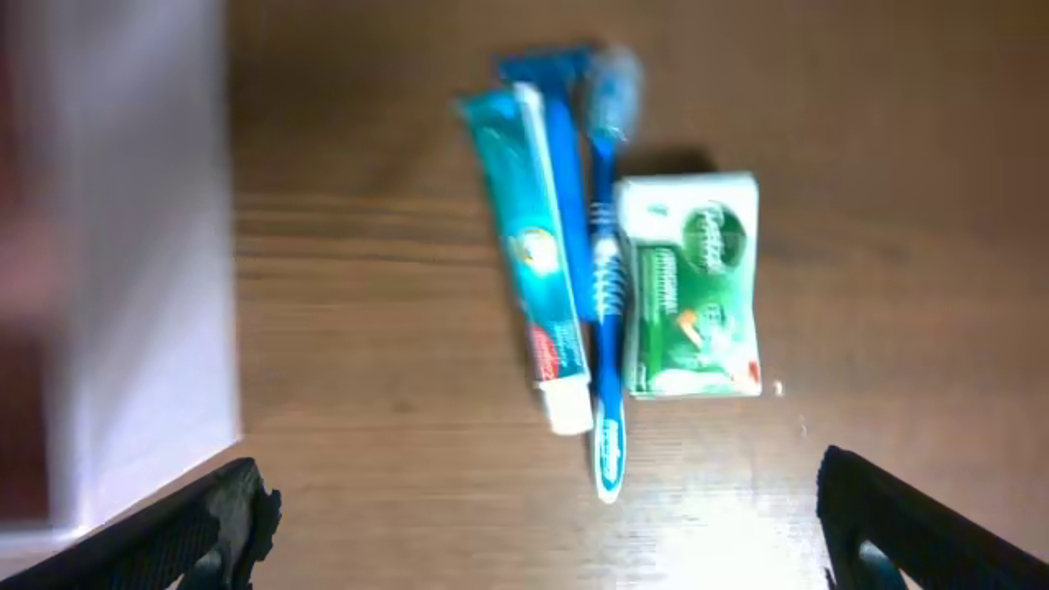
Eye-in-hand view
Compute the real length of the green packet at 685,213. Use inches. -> I'd say 3.4 inches.
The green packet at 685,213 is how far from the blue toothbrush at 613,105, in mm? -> roughly 53 millimetres
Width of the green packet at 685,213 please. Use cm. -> Best guess: 4.7 centimetres.
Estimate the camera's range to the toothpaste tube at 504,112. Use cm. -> The depth is 22.6 centimetres.
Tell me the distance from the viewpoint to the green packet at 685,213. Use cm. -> It's 20.9 centimetres away.
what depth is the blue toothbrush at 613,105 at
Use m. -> Roughly 0.217 metres from the viewpoint.
